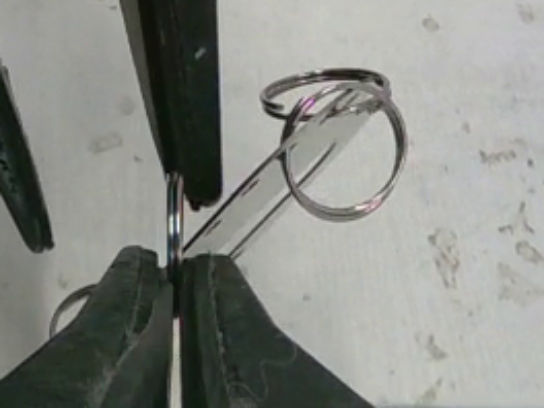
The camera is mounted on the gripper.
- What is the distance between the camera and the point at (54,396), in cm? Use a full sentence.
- The depth of the point at (54,396) is 8.5 cm.
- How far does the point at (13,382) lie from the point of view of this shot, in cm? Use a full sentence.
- The point at (13,382) has a depth from the camera of 9.0 cm.
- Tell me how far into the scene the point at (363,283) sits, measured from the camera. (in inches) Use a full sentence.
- From the lens, the point at (363,283) is about 12.0 in away.
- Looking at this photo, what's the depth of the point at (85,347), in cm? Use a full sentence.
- The camera is separated from the point at (85,347) by 9.9 cm.
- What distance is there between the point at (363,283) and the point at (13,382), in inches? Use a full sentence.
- The estimated distance from the point at (13,382) to the point at (363,283) is 8.7 in.
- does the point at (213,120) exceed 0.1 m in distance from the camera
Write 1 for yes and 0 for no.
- 1
